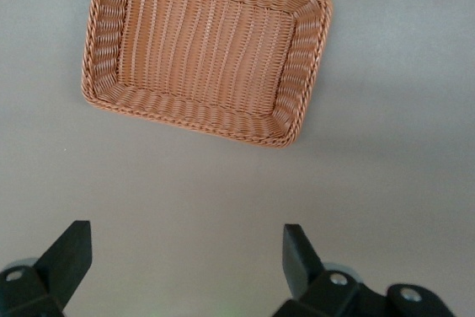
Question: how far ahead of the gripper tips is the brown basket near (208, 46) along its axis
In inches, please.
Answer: 15.3in.

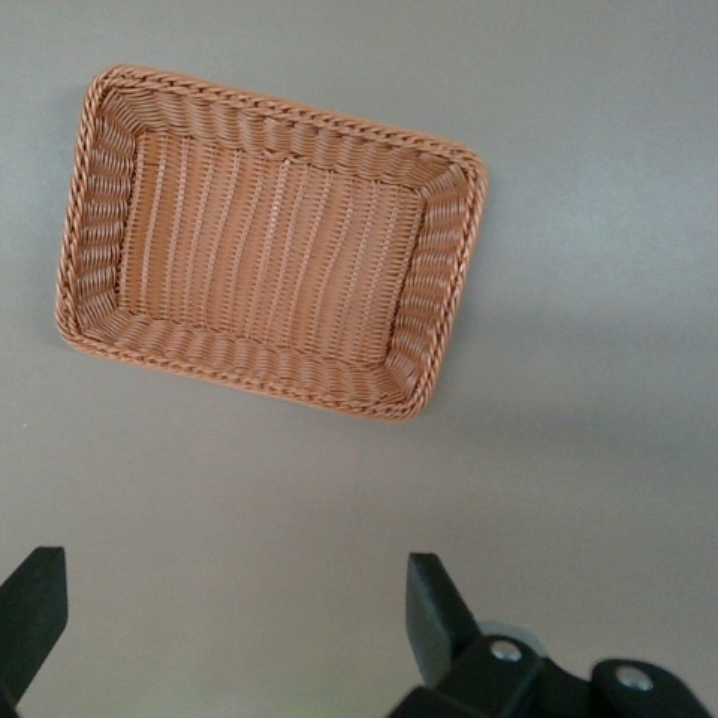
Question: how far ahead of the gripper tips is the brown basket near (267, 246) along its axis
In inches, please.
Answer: 15.9in.

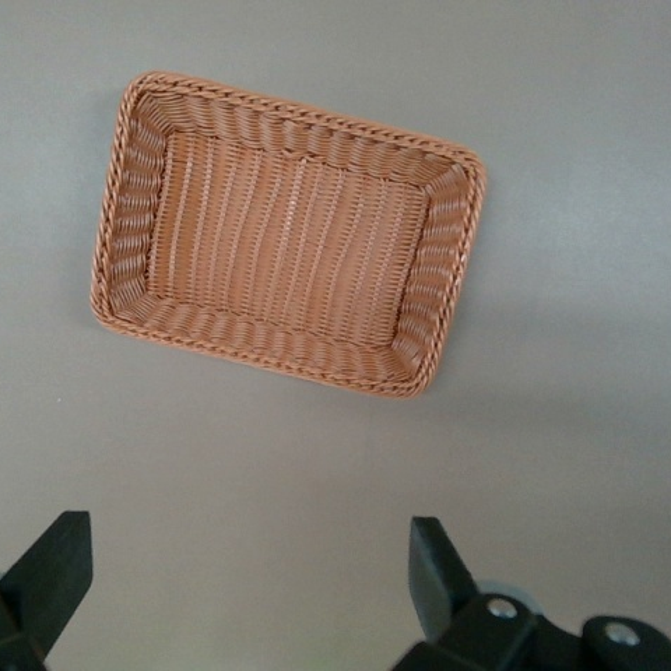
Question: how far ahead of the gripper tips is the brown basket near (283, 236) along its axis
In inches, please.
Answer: 16.4in.

